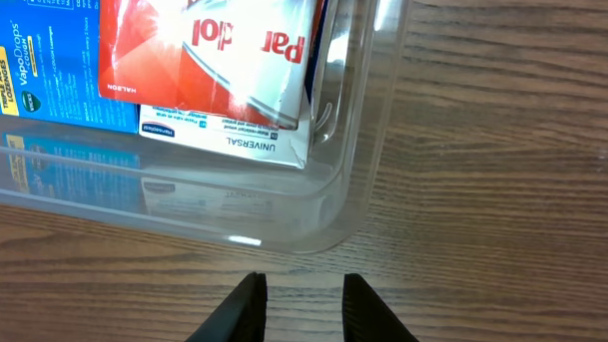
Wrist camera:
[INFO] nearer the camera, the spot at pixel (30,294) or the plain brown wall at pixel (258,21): No plain brown wall visible.
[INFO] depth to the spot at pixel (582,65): 16 centimeters.
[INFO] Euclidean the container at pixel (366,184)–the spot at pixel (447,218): 5 centimeters.
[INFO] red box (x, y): (207,55)
